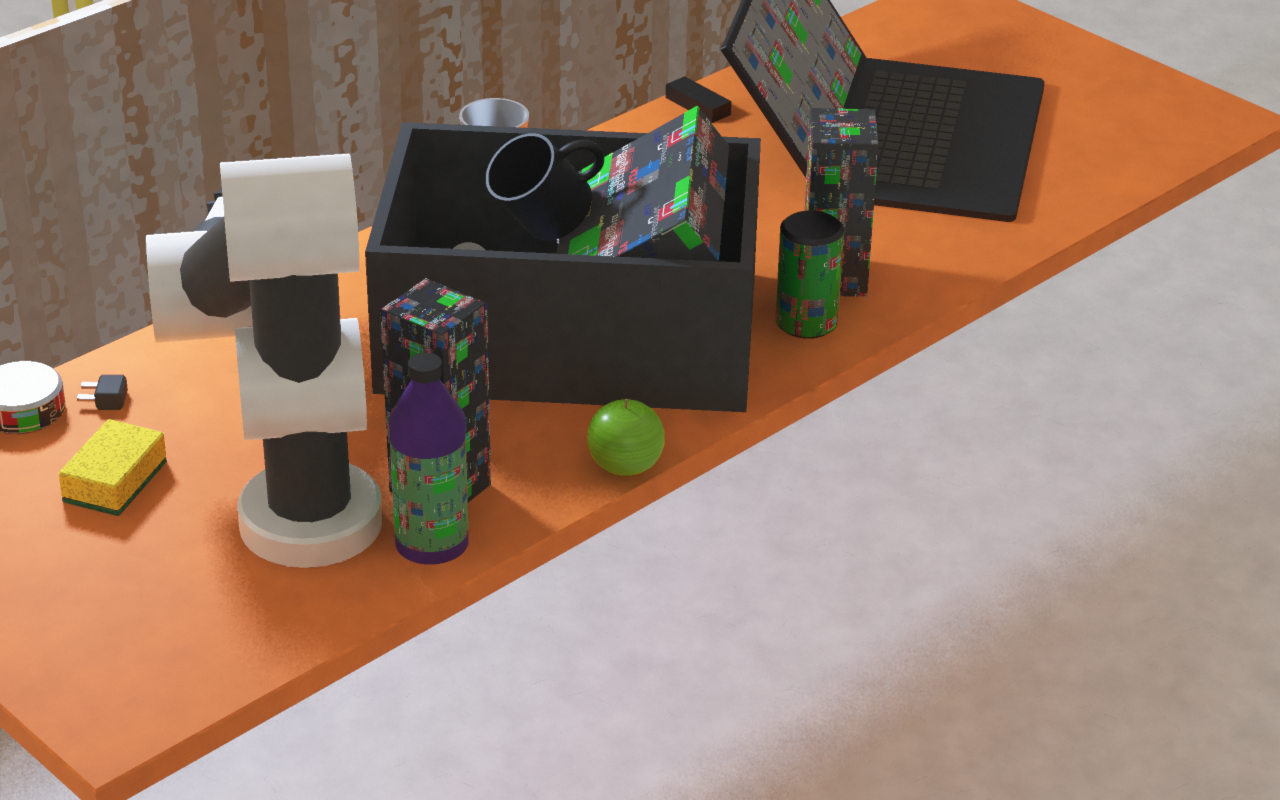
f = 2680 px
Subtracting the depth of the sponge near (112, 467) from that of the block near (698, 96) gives 2.1 feet.
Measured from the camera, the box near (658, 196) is 8.7 feet away.
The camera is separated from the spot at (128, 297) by 10.6 feet.
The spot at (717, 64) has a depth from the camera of 12.6 feet.
